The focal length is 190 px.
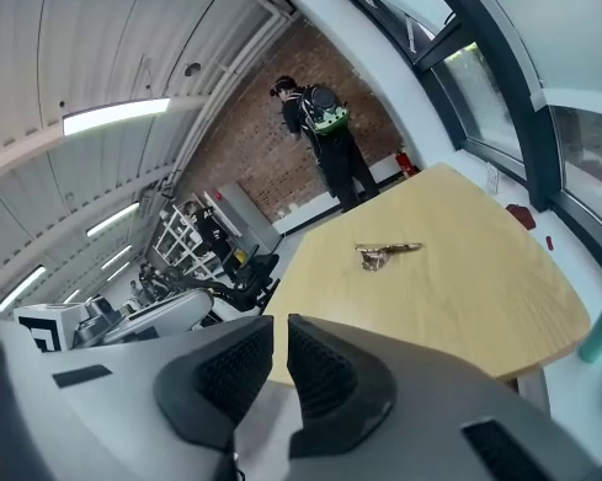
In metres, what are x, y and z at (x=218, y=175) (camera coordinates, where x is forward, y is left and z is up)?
(3.346, 1.642, 1.297)

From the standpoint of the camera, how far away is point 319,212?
10.415 feet

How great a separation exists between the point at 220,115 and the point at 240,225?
1.995m

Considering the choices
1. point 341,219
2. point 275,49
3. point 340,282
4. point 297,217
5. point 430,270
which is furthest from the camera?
point 297,217

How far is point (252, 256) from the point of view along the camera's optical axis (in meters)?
1.499

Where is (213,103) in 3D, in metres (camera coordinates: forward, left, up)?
(2.149, 1.271, 2.027)

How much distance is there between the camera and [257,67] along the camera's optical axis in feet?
6.586

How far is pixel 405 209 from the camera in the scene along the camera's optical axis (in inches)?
18.60

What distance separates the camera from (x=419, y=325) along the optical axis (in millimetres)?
230

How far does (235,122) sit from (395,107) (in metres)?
2.546

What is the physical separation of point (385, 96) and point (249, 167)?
2.483 metres

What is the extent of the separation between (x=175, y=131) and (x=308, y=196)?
9.054 ft

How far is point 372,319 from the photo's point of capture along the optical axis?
0.293 meters

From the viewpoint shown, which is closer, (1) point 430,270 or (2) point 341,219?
(1) point 430,270

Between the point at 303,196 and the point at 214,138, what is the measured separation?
78.11 inches

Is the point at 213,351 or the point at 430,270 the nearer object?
the point at 213,351

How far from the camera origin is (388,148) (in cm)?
225.7

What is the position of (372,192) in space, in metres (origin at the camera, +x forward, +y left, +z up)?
(1.830, -0.740, 0.482)

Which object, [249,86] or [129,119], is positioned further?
[249,86]

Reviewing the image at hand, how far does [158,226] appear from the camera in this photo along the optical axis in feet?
15.179

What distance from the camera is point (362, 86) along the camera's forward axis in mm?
1890

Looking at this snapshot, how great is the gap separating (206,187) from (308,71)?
3006mm

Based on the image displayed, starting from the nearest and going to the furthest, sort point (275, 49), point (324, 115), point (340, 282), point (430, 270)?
point (430, 270)
point (340, 282)
point (324, 115)
point (275, 49)
